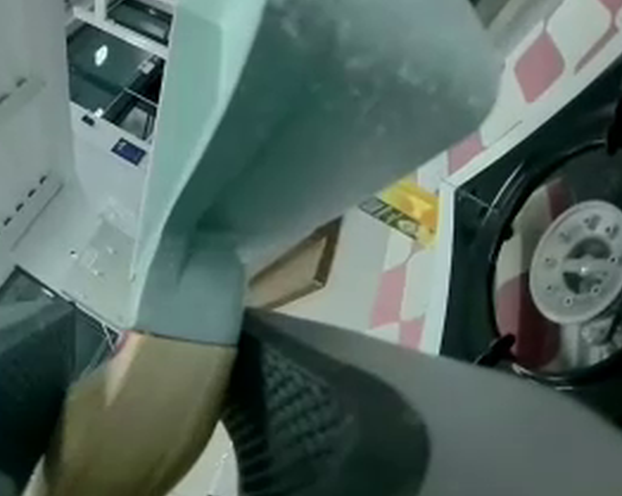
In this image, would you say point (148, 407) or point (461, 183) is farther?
point (461, 183)

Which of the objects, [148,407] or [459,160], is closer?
[148,407]

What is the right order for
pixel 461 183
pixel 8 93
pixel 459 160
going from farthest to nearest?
pixel 8 93 → pixel 459 160 → pixel 461 183

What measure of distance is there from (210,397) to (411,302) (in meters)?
0.427

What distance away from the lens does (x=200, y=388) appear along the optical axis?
0.275 ft

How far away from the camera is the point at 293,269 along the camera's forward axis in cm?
285.6

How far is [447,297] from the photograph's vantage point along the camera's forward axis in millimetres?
319

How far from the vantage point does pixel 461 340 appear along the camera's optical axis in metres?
0.291

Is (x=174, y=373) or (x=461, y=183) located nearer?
(x=174, y=373)

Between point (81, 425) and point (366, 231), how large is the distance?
7.901ft

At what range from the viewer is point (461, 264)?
32.2cm

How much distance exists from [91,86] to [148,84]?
98.9cm

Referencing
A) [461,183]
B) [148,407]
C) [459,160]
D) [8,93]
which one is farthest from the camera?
[8,93]

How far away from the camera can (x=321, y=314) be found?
241.4 centimetres

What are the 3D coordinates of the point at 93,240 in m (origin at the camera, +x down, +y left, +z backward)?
(0.032, 2.401, -3.635)

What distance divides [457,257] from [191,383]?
0.944 feet

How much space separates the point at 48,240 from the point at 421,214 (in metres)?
4.429

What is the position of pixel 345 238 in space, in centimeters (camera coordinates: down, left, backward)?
(-6.1, -23.0, -259.2)

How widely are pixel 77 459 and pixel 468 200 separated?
346mm

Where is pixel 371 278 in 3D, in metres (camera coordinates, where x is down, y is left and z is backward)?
(0.174, -0.338, -2.204)

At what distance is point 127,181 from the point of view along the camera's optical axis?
418.3 centimetres

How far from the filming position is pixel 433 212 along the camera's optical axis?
428mm

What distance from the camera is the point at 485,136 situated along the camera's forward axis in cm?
47.7
